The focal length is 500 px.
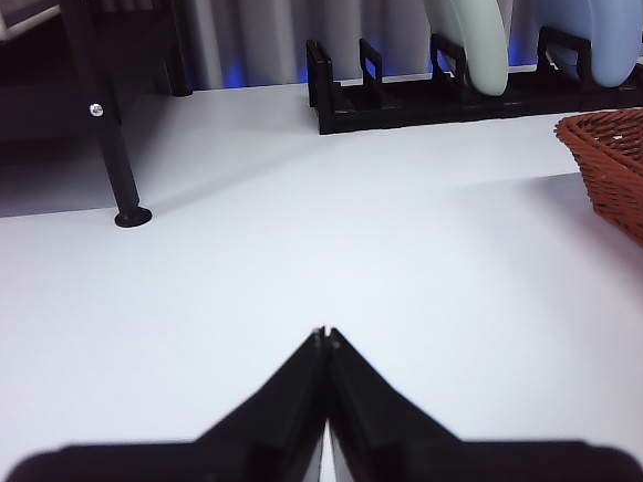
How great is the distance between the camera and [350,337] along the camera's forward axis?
28.7cm

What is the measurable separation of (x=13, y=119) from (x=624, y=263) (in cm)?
42.0

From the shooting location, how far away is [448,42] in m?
0.583

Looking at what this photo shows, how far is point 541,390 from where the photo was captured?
0.249 meters

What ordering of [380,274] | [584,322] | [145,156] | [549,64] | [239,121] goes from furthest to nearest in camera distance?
[549,64]
[239,121]
[145,156]
[380,274]
[584,322]

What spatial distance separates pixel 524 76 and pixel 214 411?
1.920 ft

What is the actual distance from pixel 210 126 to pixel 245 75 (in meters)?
0.202

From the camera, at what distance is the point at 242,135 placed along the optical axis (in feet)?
1.867

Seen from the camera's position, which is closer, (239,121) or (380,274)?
(380,274)

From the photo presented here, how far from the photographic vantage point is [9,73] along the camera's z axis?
0.365 meters

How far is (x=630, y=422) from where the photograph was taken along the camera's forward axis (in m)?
0.231

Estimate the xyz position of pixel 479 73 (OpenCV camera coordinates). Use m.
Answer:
(0.171, -0.182, 0.545)

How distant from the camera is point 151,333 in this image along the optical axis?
297 mm

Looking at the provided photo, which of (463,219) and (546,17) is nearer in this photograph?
(463,219)

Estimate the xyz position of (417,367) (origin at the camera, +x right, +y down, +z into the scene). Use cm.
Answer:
(5.1, 6.7, 26.5)

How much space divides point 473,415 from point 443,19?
0.474 m

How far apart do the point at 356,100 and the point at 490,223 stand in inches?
10.97

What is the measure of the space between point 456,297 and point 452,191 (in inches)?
5.71

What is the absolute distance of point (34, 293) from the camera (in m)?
0.335

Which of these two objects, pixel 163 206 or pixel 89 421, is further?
pixel 163 206

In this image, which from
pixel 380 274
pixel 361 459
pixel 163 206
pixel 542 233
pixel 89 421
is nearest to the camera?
pixel 361 459

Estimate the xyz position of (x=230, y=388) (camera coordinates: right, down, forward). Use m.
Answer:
(-0.047, 0.076, 0.259)

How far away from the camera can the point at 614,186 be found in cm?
34.1
